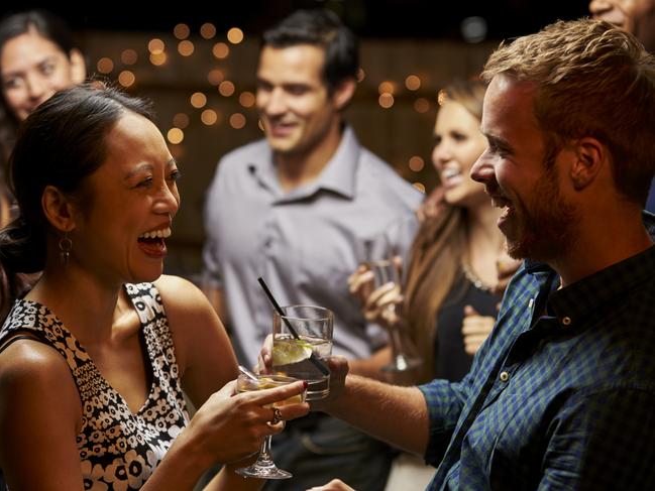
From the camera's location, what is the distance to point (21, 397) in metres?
1.86

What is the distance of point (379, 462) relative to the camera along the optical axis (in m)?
3.52

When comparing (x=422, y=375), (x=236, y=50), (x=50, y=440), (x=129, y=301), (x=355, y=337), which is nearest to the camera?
(x=50, y=440)

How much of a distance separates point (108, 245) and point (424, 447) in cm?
80

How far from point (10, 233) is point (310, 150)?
2.47 meters

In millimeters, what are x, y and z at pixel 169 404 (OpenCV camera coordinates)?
(-323, 325, 2150)

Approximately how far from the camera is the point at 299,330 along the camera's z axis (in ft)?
6.82

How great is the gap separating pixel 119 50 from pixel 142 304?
3627mm

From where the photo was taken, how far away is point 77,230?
2049 millimetres

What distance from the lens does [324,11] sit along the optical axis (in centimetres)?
466

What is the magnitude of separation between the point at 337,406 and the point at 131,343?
45cm

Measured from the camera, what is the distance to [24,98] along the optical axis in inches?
173

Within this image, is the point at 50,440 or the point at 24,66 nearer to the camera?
the point at 50,440

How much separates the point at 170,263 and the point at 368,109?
1291mm

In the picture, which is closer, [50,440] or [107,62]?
[50,440]

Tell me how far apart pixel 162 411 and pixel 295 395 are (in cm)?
38

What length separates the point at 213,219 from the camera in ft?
15.1

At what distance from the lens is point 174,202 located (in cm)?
207

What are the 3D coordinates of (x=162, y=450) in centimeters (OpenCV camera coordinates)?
(-32, 40, 205)

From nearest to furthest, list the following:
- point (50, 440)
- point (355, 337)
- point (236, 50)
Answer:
point (50, 440) → point (355, 337) → point (236, 50)

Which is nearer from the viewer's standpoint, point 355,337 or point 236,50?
point 355,337

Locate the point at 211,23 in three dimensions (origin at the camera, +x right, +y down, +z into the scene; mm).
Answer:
(-616, -1178, 5605)

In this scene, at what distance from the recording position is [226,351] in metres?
2.29
